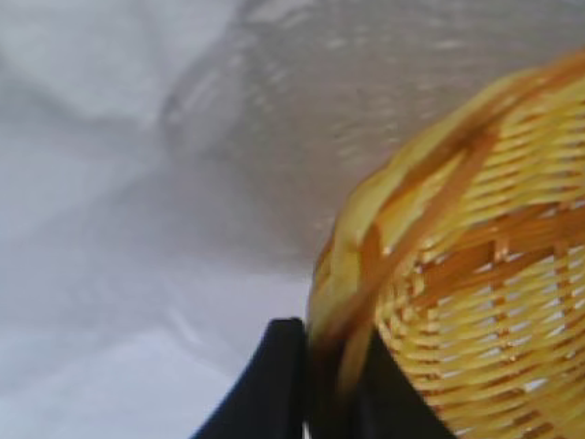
Which is nearer to the camera, would you say: point [161, 346] or point [427, 430]?
point [427, 430]

Where along the depth axis is point [388, 398], counting from the camera? I need it in metres. Number only.
0.093

Estimate depth: point [350, 364]. I need it in metres. Number only.
0.102

Looking at this photo, what's the depth of point [321, 430]? I need it in metres. Number only.
0.106

Guess how far point [32, 90] is from the lens. I need it in metres. Number only.
0.150

How far does point [189, 264] lie from the point of view of this shot? I need it in metres. Number only.
0.180

What's the as-the-crow-flies distance from point [189, 264] to point [32, 90]? I need it in metres. Number only.
0.056

